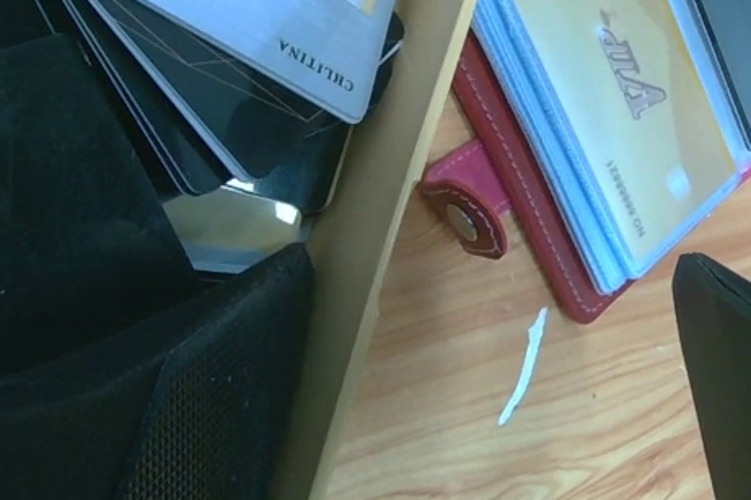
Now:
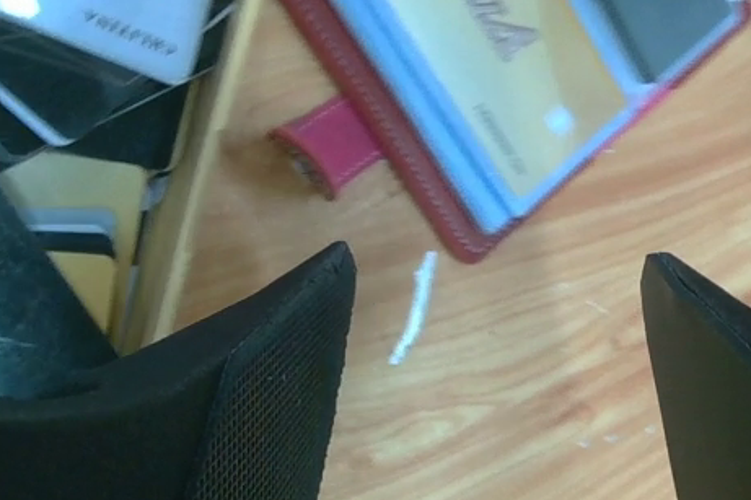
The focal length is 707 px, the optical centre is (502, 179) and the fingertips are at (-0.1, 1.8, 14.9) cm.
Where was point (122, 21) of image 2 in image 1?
[310, 53]
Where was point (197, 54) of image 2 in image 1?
[371, 91]
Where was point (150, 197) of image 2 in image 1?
[298, 239]
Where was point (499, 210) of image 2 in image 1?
[617, 271]
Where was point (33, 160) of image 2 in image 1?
[209, 193]
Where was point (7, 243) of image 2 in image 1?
[170, 282]
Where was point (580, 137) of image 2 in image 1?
[694, 201]
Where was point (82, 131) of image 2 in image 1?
[267, 169]
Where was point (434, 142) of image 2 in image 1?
[563, 195]
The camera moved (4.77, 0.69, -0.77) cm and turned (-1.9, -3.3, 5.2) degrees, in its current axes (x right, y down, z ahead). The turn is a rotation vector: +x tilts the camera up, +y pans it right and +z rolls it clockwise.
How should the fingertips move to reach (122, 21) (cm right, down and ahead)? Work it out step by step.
Same point in image 1: (310, 53)
Lens distortion: small
With the camera's turn undone = (310, 53) rotated by (1.9, 3.3, -5.2) degrees = (341, 47)
Shift in x = 341 - 122 = 219 px
Pixels from centre = 341 - 502 = -161 px
Depth = (focal length * move right - pixels from centre * move ahead) / shift = (707 * 4.77 - (-161) * (-0.77)) / 219 = (3372.39 - 123.97) / 219 = 3248.42 / 219 = 14.8 cm
Right of the camera = (x - centre x) * depth / focal length = (122 - 502) * 14.8 / 707 = -8.0 cm
Down from the camera = (y - centre y) * depth / focal length = (21 - 179) * 14.8 / 707 = -3.3 cm
Offset = (right, down, depth) - fingertips = (-8.0, -3.3, 14.8) - (-0.1, 1.8, 14.9) = (-7.9, -5.1, -0.1) cm
Between the fingers? no
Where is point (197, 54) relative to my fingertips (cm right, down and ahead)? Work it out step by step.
Same point in image 1: (371, 91)
Lens distortion: small
With the camera's turn undone = (371, 91) rotated by (1.9, 3.3, -5.2) degrees = (404, 78)
Shift in x = 404 - 197 = 207 px
Pixels from centre = 404 - 502 = -98 px
Depth = (focal length * move right - pixels from centre * move ahead) / shift = (707 * 4.77 - (-98) * (-0.77)) / 207 = (3372.39 - 75.46) / 207 = 3296.93 / 207 = 15.9 cm
Right of the camera = (x - centre x) * depth / focal length = (197 - 502) * 15.9 / 707 = -6.9 cm
Down from the camera = (y - centre y) * depth / focal length = (54 - 179) * 15.9 / 707 = -2.8 cm
Offset = (right, down, depth) - fingertips = (-6.9, -2.8, 15.9) - (-0.1, 1.8, 14.9) = (-6.8, -4.6, 1.0) cm
Between the fingers? no
